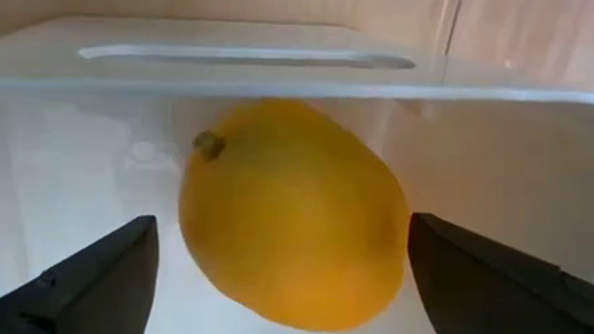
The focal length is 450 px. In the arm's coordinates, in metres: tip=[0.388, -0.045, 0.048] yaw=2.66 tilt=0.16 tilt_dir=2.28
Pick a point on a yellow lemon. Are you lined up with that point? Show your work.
Yellow lemon: at (295, 233)
Spot straight below the gripper: (280, 239)
Gap right in the image: about 0.002 m
Gap up in the image: about 0.005 m
Image right, in the arm's axes = (cos(yaw), sin(yaw)) = (cos(2.66), sin(2.66)) = (-0.886, 0.463)
Image up, in the arm's axes = (-sin(yaw), cos(yaw)) = (-0.463, -0.886)
Move = gap right * image right + gap up * image up = 0.002 * (-0.886, 0.463) + 0.005 * (-0.463, -0.886) = (-0.004, -0.004) m
Goal = tip + move = (0.388, -0.045) + (-0.004, -0.004) = (0.384, -0.049) m
Distance to move = sqrt((-0.004)^2 + (-0.004)^2) = 0.006 m
Lined up (within 0.02 m)? 0.006 < 0.02, so yes
